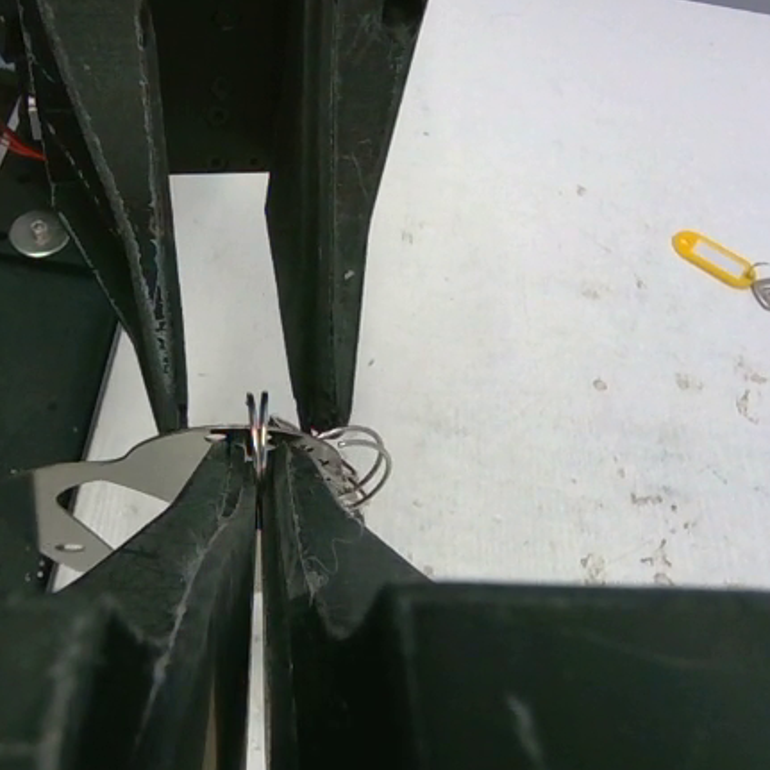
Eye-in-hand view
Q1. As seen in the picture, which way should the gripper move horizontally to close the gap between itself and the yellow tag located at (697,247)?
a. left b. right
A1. b. right

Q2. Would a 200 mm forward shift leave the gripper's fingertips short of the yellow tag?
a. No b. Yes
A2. b. Yes

